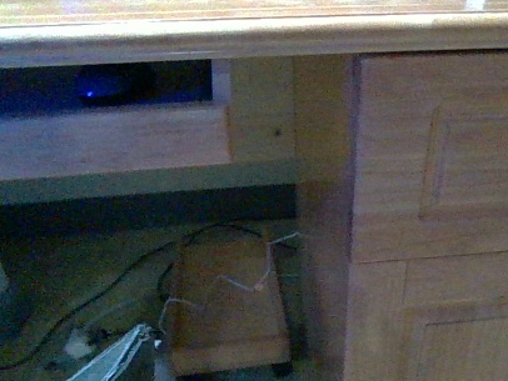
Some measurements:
Along where the gripper points, the separation between its tips and the drawer @ (466, 135) is 34.2 centimetres.
The off-center distance of the drawer @ (466, 135) from the gripper centerline is 12.5 centimetres right.
